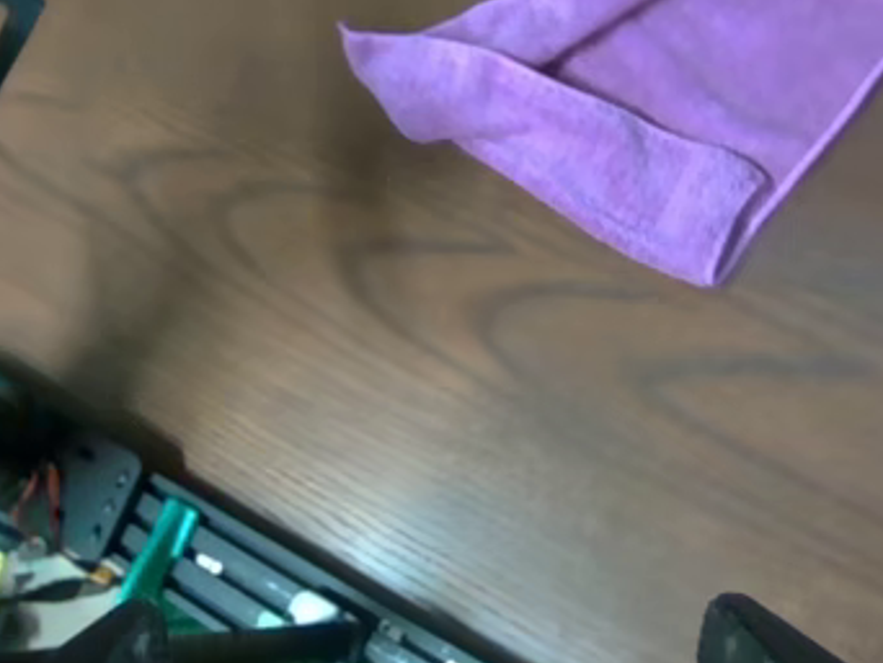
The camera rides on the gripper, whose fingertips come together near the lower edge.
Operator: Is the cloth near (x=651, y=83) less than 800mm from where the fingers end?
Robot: yep
